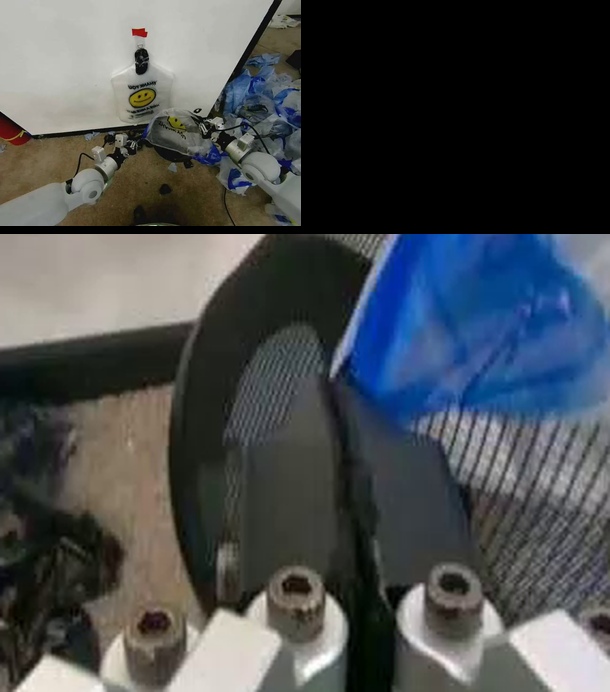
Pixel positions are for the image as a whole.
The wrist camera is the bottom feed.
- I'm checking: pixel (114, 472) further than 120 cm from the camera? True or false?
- false
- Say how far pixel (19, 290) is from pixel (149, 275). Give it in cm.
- 9.2 cm
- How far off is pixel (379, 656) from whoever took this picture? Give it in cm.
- 9.6 cm
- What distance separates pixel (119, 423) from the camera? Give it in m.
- 0.532 m
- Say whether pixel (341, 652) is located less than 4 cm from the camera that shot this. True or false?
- false
